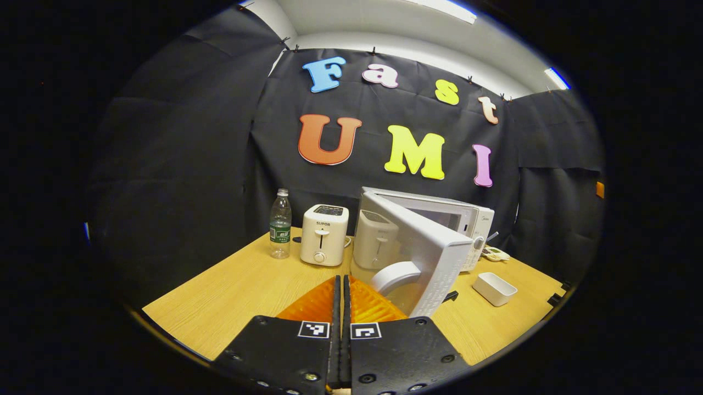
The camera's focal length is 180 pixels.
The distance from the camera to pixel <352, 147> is 79.0 cm.
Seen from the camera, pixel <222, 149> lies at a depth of 54.9 cm.
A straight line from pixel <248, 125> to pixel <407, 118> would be 79.0 cm long.
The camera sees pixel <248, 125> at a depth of 64.2 cm.
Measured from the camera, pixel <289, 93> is 71.9 cm away.
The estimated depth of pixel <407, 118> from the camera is 79.8 cm.
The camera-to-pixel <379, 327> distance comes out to 6.3 cm.
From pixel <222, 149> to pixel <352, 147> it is 58.6 cm.
